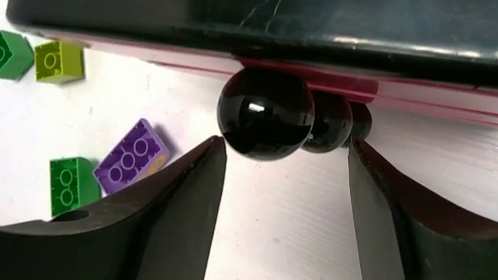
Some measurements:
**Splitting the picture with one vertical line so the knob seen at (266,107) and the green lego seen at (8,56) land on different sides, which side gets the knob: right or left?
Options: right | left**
right

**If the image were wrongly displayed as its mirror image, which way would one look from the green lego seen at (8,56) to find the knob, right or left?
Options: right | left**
left

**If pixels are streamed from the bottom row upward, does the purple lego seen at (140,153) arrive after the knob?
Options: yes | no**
no

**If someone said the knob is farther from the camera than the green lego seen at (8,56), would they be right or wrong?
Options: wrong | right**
wrong

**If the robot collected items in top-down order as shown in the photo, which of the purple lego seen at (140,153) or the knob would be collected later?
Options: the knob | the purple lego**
the purple lego

